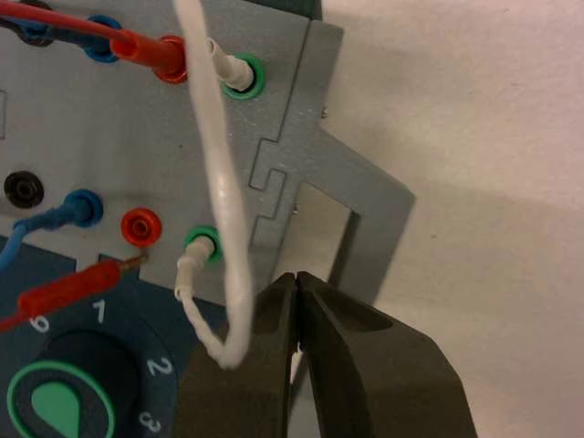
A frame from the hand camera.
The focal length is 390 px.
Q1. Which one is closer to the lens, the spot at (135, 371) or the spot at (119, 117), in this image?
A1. The nearer one is the spot at (119, 117).

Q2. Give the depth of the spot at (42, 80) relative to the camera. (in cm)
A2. I'd say 12.4 cm.

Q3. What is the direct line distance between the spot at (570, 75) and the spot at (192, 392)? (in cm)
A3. Looks like 21.5 cm.

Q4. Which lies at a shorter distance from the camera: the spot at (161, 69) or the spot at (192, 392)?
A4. That would be the spot at (192, 392).

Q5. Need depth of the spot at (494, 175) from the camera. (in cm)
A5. The depth is 20.2 cm.

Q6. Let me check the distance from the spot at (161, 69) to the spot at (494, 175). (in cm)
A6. 16.9 cm

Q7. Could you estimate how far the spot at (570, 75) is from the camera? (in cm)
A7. Maybe 18.7 cm.

